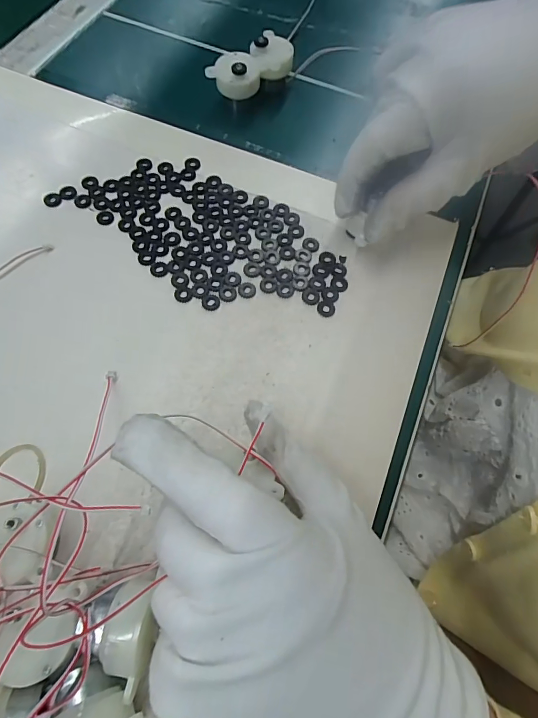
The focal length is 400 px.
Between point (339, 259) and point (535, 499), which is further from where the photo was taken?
point (339, 259)

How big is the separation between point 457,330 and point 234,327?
0.164 m

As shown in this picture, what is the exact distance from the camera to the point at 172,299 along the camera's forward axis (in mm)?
235

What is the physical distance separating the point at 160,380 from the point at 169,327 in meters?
0.032

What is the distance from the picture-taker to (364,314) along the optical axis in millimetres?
235

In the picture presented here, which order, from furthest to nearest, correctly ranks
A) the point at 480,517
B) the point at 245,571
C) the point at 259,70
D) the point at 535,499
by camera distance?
the point at 259,70 > the point at 480,517 > the point at 535,499 > the point at 245,571

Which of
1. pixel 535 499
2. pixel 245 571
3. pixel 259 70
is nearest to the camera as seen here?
pixel 245 571

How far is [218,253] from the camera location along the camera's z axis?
249 millimetres

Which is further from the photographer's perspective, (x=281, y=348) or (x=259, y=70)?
(x=259, y=70)

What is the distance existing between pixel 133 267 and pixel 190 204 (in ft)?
0.194

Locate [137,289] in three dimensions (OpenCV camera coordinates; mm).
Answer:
(-78, -42, 236)

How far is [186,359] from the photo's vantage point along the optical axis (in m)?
0.222

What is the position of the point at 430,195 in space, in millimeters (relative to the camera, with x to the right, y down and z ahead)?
(87, -88, 212)

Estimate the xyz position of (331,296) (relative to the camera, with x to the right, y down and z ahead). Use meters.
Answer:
(0.038, -0.038, 0.239)

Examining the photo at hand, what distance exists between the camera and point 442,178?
20.6cm

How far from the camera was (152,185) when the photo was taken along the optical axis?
26.7cm

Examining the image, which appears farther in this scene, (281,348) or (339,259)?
(339,259)

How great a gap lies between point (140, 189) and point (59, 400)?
0.148m

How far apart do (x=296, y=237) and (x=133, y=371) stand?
0.131 m

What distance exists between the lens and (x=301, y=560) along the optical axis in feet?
0.424

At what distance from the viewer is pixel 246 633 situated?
125 millimetres

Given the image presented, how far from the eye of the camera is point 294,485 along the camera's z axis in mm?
165

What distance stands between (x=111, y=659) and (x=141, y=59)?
0.399 meters
